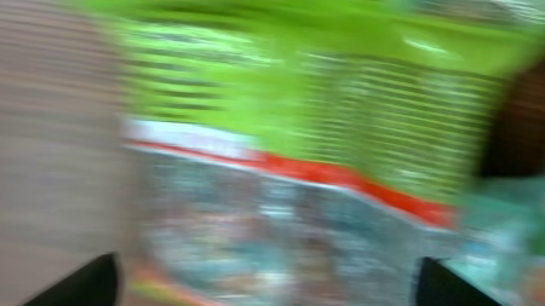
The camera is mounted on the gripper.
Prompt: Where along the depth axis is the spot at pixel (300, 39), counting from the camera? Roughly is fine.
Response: 15 cm.

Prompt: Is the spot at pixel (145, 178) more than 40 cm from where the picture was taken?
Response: No.

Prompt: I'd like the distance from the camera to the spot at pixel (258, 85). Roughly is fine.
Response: 16 cm.

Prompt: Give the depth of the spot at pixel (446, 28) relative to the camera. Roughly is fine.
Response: 15 cm.

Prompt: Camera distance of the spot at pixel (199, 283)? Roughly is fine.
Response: 21 cm.

